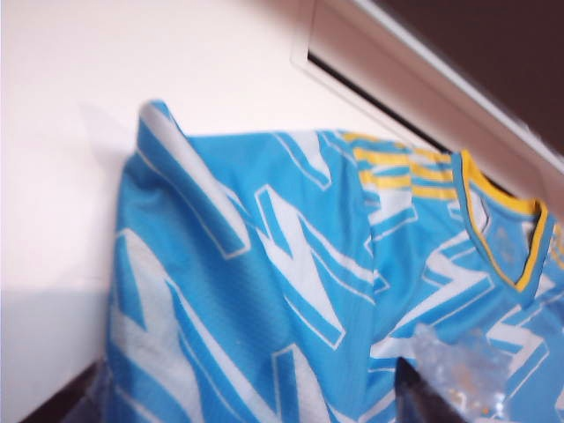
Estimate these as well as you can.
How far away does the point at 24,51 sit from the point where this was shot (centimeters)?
It's about 18.7 cm away.

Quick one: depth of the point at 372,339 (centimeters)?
The depth is 23.2 cm.

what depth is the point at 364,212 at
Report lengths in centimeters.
It's roughly 27.9 cm from the lens.

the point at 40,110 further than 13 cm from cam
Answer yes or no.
yes

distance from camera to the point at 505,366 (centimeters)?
The camera is 30.4 cm from the point at 505,366.

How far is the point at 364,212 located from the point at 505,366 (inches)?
About 6.4 in.

